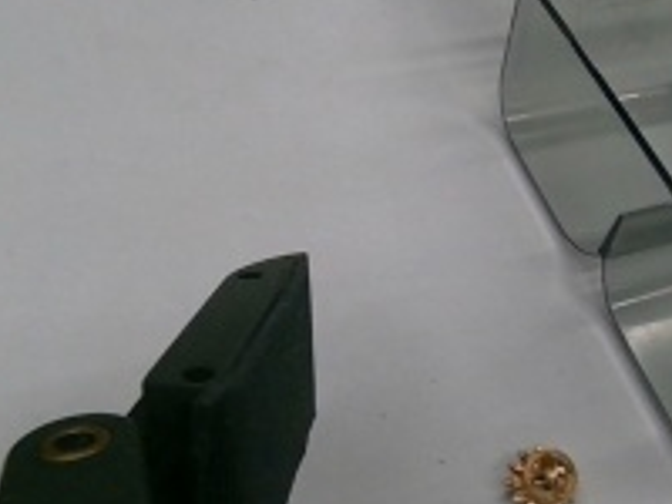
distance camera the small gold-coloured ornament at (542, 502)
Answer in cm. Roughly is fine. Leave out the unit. 14
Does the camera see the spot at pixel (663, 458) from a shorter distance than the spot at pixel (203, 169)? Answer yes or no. yes
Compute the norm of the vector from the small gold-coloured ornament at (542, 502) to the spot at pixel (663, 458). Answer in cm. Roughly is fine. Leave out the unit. 3
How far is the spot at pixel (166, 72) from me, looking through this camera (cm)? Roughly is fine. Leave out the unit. 21
